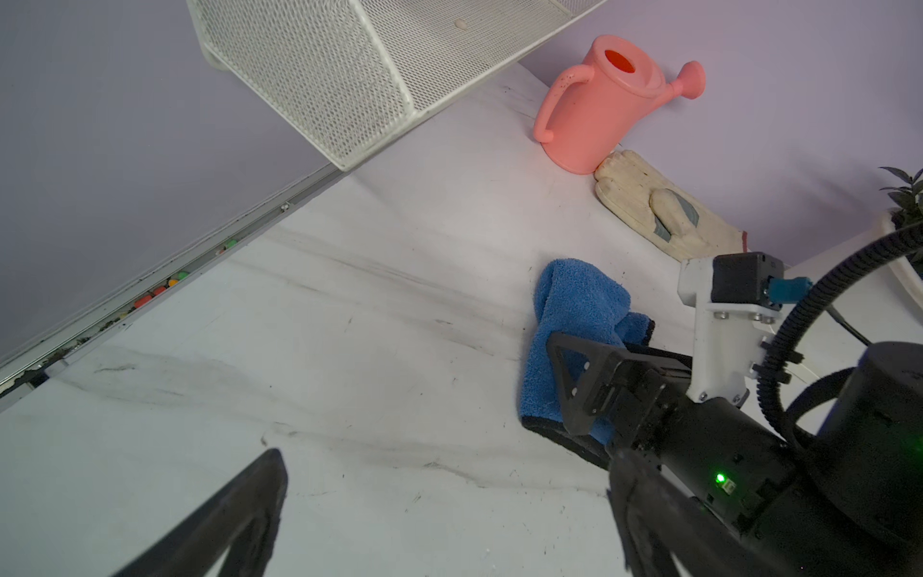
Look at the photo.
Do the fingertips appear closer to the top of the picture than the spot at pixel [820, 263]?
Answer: no
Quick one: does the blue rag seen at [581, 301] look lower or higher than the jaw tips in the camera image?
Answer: higher
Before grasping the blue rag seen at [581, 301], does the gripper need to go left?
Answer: no
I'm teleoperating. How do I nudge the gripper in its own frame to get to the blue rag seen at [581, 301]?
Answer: right by 118 mm, down by 61 mm, forward by 197 mm
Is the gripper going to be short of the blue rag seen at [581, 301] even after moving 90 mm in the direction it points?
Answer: yes
